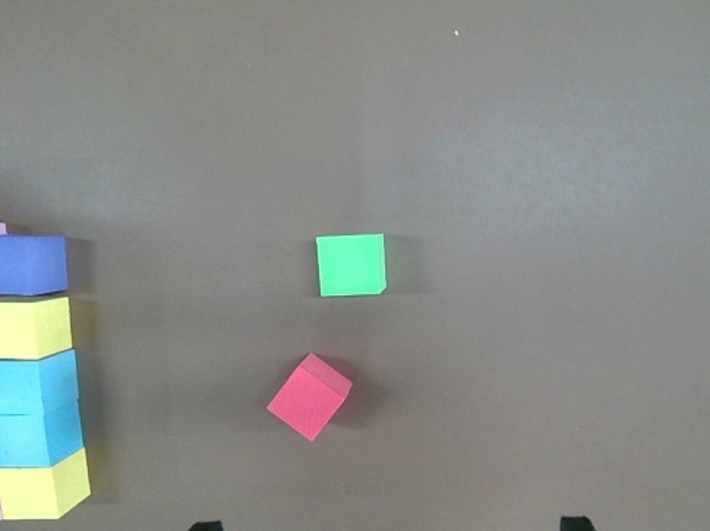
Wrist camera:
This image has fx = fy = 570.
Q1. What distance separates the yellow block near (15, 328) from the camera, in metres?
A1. 0.577 m.

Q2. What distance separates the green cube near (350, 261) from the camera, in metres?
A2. 0.568 m.

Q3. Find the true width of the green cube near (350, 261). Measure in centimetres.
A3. 6.5 cm.

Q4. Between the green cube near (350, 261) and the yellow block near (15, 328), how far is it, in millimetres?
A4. 354 mm.

